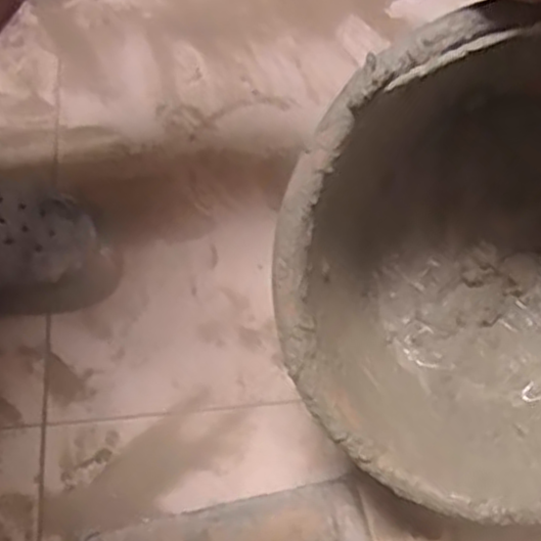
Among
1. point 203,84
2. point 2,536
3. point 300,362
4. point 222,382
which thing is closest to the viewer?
point 300,362

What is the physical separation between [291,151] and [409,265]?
223mm

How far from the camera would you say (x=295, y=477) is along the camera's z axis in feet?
1.76

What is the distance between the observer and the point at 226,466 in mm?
543

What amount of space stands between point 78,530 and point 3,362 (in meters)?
0.15

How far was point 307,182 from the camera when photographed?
41.4cm

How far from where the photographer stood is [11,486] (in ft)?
1.78

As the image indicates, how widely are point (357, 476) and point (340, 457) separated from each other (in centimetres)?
1.9

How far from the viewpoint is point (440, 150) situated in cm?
53.8

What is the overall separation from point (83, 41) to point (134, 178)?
0.18m

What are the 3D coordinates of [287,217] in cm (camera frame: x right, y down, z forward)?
(1.0, -2.7, 41.9)

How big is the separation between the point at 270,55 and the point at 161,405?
38.2 cm

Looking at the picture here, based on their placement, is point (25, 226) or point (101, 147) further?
point (101, 147)

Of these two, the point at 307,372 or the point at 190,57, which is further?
the point at 190,57

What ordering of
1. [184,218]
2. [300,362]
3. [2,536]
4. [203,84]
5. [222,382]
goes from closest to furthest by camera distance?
1. [300,362]
2. [2,536]
3. [222,382]
4. [184,218]
5. [203,84]

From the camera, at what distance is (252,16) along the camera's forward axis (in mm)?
830

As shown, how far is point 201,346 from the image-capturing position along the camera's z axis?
60.8cm

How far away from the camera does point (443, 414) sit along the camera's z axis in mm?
496

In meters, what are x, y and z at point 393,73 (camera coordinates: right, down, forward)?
(0.060, -0.093, 0.391)

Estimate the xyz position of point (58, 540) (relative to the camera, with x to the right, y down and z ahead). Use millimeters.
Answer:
(-140, 179, 517)

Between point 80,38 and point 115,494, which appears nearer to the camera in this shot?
point 115,494

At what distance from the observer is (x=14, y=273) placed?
0.60m

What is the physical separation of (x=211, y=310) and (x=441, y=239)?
7.65 inches
